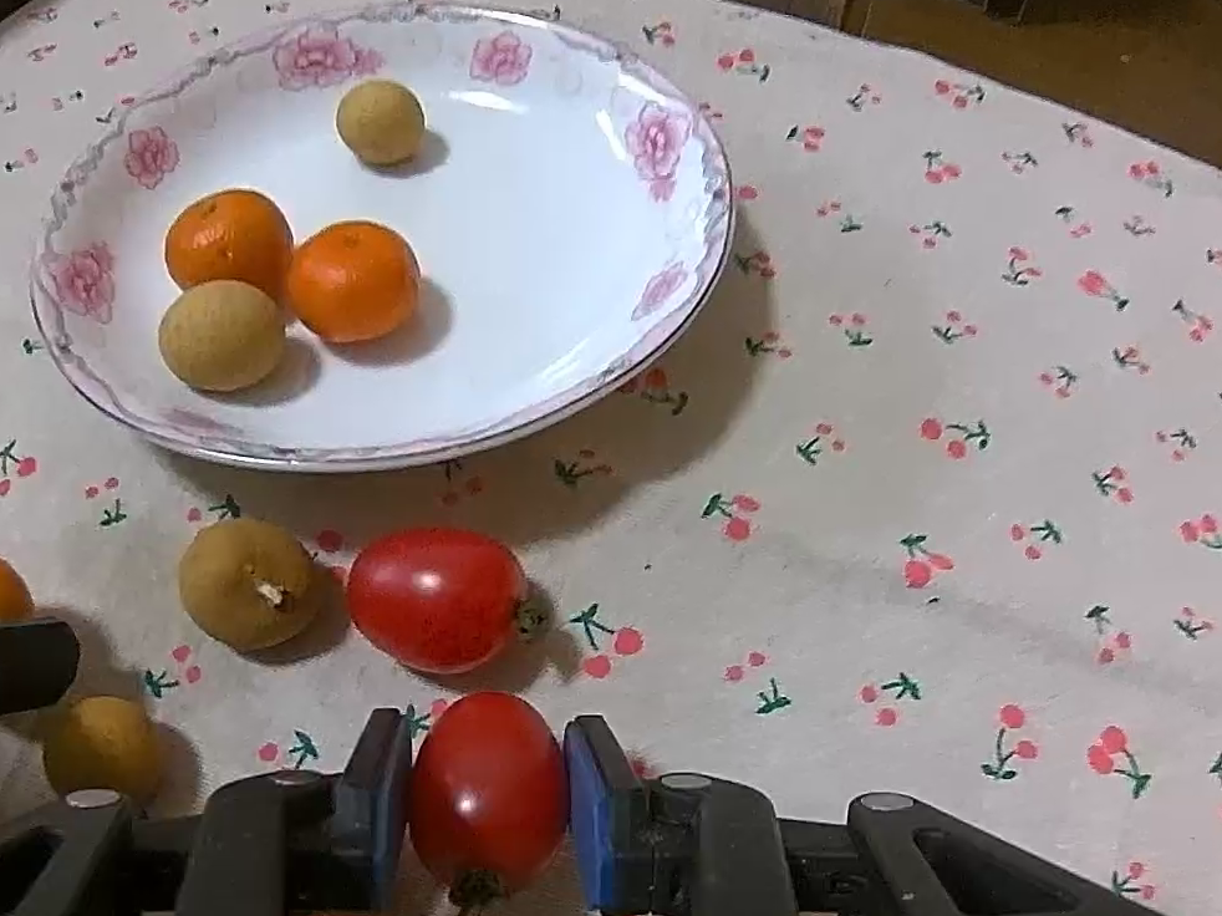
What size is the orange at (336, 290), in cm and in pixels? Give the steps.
Real span: about 3.2 cm
Opposite edges: (295, 311), (412, 253)
Span in pixels = sqrt((412 - 295)^2 + (311 - 253)^2) = 131 px
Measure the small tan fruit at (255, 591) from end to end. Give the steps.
Real span: about 3.0 cm
Opposite edges: (198, 534), (298, 634)
Span in pixels = sqrt((298 - 198)^2 + (634 - 534)^2) = 141 px
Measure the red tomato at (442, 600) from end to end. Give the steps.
Real span: about 3.5 cm
Opposite edges: (347, 600), (520, 600)
Span in pixels = 520 - 347 = 173 px
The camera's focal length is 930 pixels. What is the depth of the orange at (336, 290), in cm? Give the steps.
Depth = focal length * real span / span in pixels = 930 * 3.2 / 131 = 22.7 cm
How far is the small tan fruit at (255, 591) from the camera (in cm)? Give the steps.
Depth = focal length * real span / span in pixels = 930 * 3.0 / 141 = 19.8 cm
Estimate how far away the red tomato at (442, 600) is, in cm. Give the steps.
Depth = focal length * real span / span in pixels = 930 * 3.5 / 173 = 18.8 cm
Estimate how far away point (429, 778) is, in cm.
13.2
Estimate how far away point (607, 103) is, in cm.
25.9
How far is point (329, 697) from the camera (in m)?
0.195
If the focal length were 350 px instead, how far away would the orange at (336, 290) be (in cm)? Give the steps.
Depth = focal length * real span / span in pixels = 350 * 3.2 / 131 = 8.5 cm
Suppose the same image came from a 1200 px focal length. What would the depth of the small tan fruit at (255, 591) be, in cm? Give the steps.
Depth = focal length * real span / span in pixels = 1200 * 3.0 / 141 = 25.5 cm
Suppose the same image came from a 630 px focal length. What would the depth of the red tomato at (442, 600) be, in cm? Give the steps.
Depth = focal length * real span / span in pixels = 630 * 3.5 / 173 = 12.7 cm
